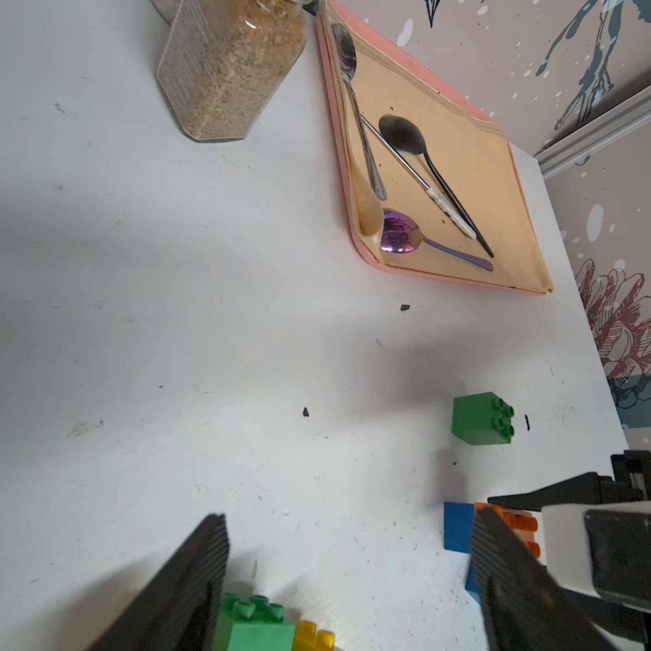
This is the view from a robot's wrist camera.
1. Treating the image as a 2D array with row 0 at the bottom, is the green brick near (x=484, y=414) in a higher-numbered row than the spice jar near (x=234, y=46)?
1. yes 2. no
2
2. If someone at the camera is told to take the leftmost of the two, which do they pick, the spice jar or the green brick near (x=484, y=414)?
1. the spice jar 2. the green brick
1
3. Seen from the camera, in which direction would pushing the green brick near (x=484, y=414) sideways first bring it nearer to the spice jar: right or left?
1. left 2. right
1
